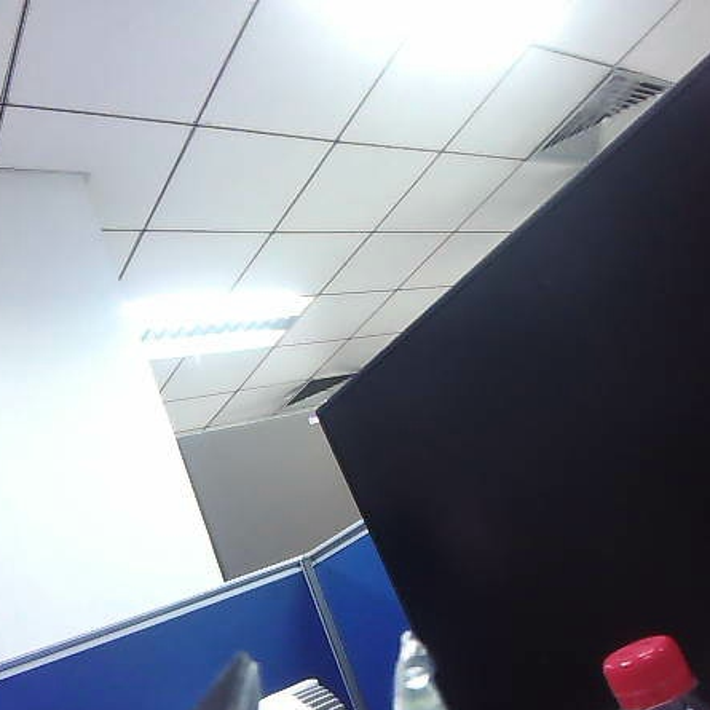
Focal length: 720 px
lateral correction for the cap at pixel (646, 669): right
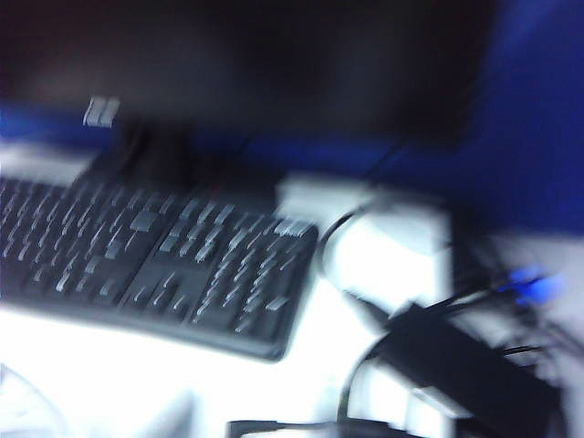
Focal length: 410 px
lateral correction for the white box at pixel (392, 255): right
